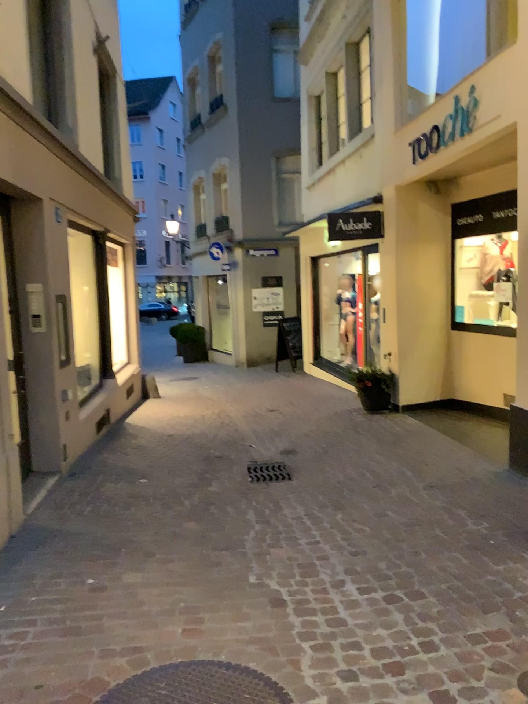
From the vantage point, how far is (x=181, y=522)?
3.80 meters

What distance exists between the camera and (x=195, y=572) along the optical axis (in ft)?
10.1

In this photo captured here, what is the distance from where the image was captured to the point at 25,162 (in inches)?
172

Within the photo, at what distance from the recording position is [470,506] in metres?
3.87

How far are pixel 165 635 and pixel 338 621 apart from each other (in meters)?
0.75

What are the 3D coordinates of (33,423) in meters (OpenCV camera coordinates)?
(-1.63, 0.56, 4.14)

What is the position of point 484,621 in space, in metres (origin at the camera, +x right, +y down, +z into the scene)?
(0.95, 1.19, 2.51)

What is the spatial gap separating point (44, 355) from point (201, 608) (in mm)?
2270

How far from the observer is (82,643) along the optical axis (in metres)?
2.42

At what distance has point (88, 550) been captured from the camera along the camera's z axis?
3377 millimetres

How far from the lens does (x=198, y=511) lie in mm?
4020

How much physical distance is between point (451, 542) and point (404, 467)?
138 centimetres

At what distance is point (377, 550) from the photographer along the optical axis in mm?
3301

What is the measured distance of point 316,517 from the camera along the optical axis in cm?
388

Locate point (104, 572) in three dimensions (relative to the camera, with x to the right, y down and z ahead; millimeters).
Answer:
(-838, 1205, 3090)

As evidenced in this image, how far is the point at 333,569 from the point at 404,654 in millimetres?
815
